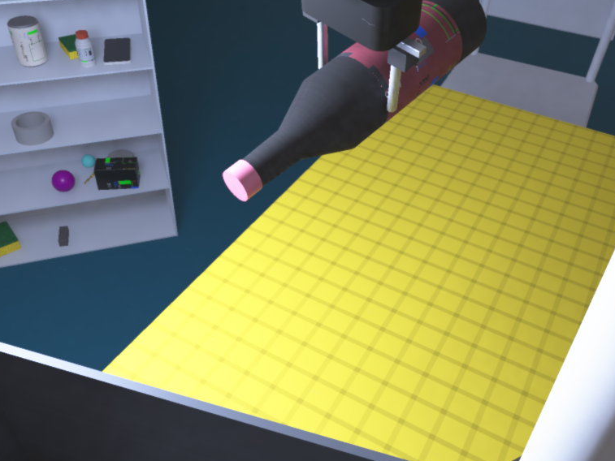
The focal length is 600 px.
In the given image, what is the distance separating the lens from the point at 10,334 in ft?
5.444

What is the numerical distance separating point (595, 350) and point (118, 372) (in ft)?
1.917

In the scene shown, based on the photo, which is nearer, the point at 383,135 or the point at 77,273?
the point at 383,135

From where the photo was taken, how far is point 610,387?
1.108ft

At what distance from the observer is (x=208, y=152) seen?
236.3 cm

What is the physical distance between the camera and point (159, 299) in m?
1.780

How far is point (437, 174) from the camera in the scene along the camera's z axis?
110.2 cm

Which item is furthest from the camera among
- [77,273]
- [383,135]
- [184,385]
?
[77,273]

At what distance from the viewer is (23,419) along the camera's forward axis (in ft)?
1.902

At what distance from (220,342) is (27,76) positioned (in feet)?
3.580

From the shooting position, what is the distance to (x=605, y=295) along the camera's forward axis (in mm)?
327

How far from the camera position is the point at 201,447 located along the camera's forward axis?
511mm

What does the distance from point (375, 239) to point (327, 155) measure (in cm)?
24.2

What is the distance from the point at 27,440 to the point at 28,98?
1410 millimetres

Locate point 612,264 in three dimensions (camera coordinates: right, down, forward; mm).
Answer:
(162, 18, 322)

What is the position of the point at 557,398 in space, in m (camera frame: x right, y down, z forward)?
(0.159, 0.107, 0.384)

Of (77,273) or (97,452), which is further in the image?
(77,273)
